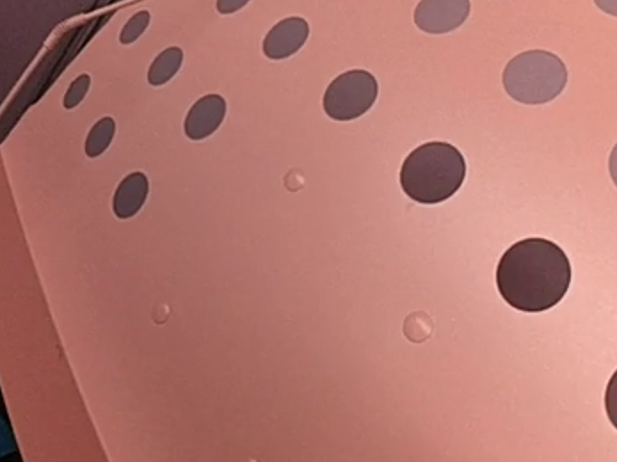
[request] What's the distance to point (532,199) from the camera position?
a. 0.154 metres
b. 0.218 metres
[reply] a
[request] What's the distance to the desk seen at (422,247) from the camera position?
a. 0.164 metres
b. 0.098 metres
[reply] a
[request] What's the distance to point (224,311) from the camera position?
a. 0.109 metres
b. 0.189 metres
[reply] b
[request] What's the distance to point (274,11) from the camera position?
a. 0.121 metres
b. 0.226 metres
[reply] b
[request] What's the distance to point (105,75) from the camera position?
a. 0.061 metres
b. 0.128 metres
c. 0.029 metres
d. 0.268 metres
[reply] d
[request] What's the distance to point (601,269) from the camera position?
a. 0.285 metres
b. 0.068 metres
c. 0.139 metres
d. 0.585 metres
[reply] c
